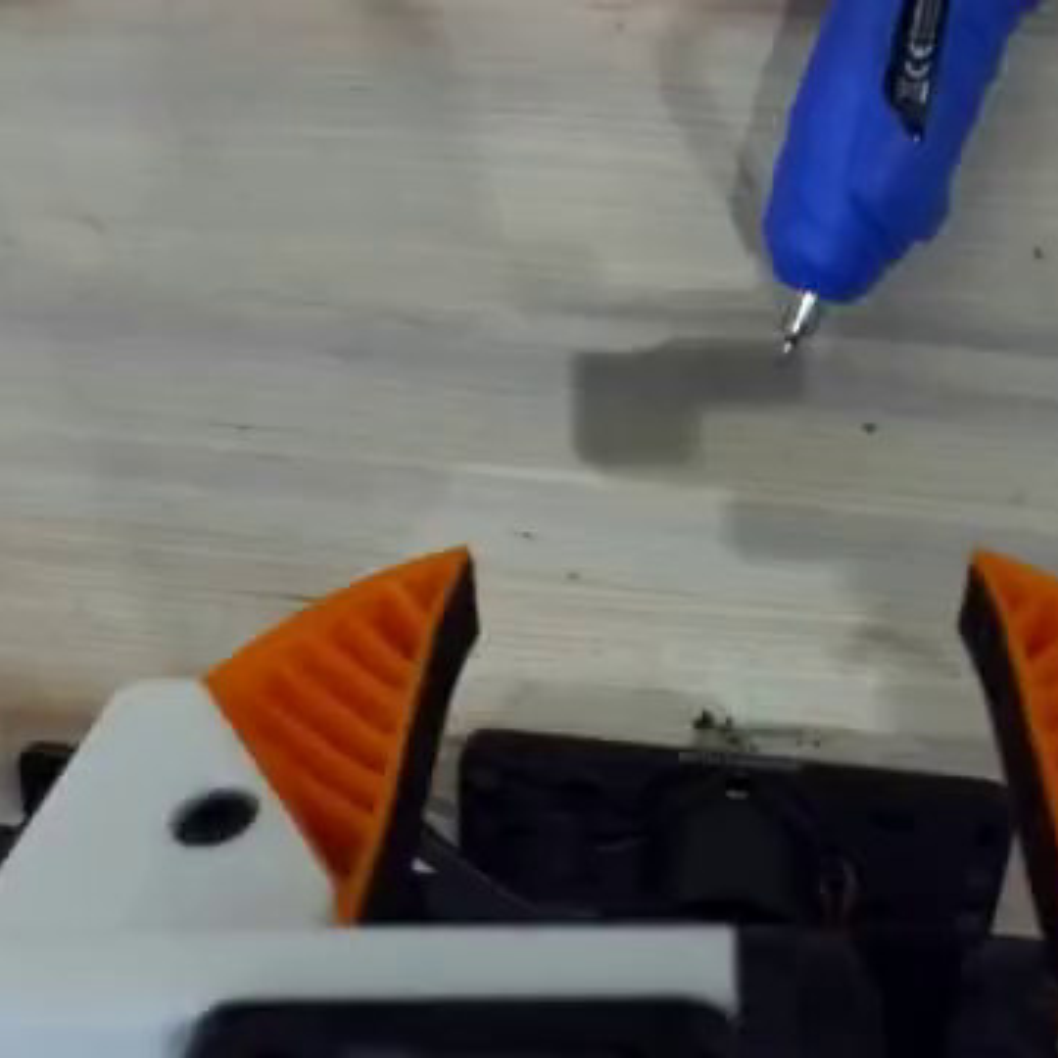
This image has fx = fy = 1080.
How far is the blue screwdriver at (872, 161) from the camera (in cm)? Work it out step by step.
Real size ~ 4.5 cm
Endpoints: (788, 126), (948, 193)
Size in the image = sqrt((948 - 788)**2 + (193 - 126)**2) = 173 px
Distance from the camera = focal length * real size / size in the image = 1080 * 4.5 / 173 = 28.1 cm
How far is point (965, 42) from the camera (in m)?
0.264
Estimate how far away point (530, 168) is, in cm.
32.0
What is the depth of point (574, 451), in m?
0.354
